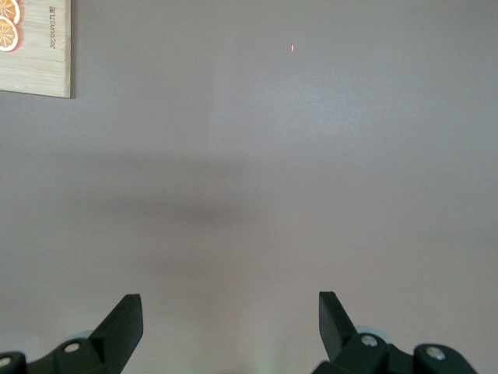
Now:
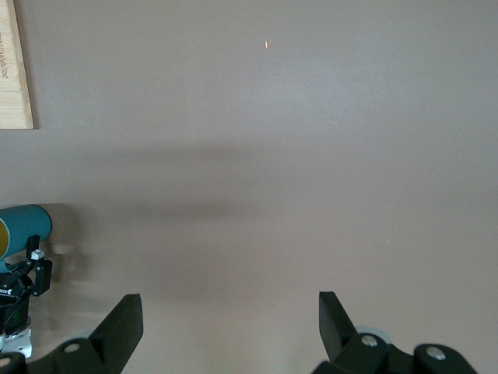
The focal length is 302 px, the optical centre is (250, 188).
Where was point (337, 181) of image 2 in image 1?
[341, 178]
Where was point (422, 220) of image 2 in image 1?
[413, 223]
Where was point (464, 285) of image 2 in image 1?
[445, 287]
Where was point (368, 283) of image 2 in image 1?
[359, 276]
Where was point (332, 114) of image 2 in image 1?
[344, 116]
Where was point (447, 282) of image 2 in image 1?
[430, 282]
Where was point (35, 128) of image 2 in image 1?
[71, 97]
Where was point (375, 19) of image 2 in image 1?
[390, 37]
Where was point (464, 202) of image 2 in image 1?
[452, 210]
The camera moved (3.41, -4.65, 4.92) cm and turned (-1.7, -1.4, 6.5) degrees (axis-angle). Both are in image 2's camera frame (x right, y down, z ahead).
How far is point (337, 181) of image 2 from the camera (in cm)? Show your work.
In image 1: (341, 178)
Lens distortion: small
Without the rotation = (341, 178) rotated by (1.7, 1.4, -6.5) degrees = (347, 158)
Parallax in y = 158 - 181 = -23 px
Pixels from centre = 158 - 188 = -30 px
Depth = (focal length * move down - pixels from centre * move ahead) / parallax = (302 * (-4.65) - (-30) * 4.92) / (-23) = (-1404.3 - (-147.6)) / (-23) = -1256.7 / (-23) = 54.6 cm
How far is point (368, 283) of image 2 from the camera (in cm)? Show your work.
In image 1: (359, 276)
Lens distortion: small
Without the rotation = (359, 276) rotated by (1.7, 1.4, -6.5) degrees = (375, 254)
Parallax in y = 254 - 283 = -29 px
Pixels from centre = 254 - 188 = 66 px
Depth = (focal length * move down - pixels from centre * move ahead) / parallax = (302 * (-4.65) - 66 * 4.92) / (-29) = (-1404.3 - 324.72) / (-29) = -1729.02 / (-29) = 59.6 cm
